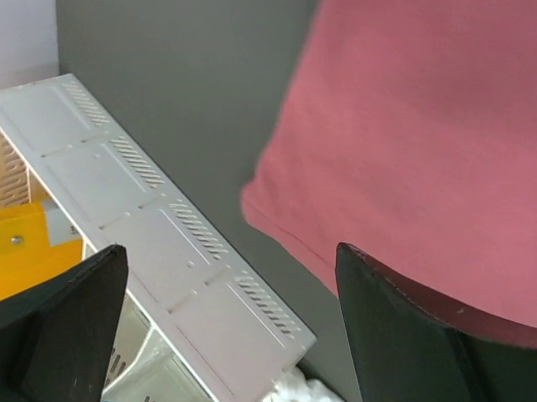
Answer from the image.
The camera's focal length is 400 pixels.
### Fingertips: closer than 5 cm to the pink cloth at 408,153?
No

